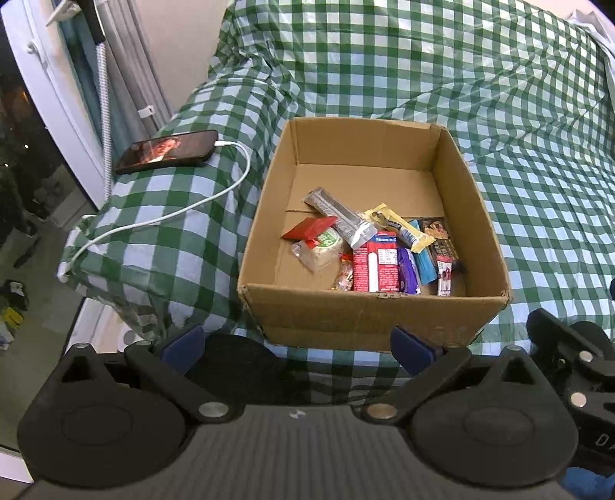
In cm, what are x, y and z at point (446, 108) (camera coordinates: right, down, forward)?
(36.2, -36.3, 56.5)

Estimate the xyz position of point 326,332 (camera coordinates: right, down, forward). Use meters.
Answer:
(0.029, 0.082, 0.304)

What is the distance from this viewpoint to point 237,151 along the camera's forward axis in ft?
1.354

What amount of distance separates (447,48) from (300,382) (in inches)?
31.67

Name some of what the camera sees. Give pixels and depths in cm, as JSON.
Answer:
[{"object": "yellow wrapper", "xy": [400, 226], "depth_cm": 37.5}, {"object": "red packet", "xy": [375, 267], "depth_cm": 34.9}, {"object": "purple bar", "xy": [408, 274], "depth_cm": 32.3}, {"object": "phone", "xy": [169, 150], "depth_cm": 35.6}, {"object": "round green-labelled pack", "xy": [321, 245], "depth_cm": 36.7}, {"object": "silver bar", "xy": [340, 220], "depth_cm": 38.3}]

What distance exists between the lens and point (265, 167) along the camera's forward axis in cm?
52.1

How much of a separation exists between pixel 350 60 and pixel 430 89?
0.212 metres

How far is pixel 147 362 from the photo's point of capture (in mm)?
77

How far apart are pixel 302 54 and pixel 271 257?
0.548 m

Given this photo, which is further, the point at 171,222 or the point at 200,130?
the point at 200,130

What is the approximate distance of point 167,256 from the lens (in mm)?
280

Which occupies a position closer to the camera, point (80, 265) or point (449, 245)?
point (80, 265)

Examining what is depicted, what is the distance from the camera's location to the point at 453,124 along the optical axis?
0.575 meters

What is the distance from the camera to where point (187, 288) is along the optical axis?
0.935 ft

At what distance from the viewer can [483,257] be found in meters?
0.289

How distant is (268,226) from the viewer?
357mm

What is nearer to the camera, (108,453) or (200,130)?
(108,453)

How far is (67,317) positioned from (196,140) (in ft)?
3.006
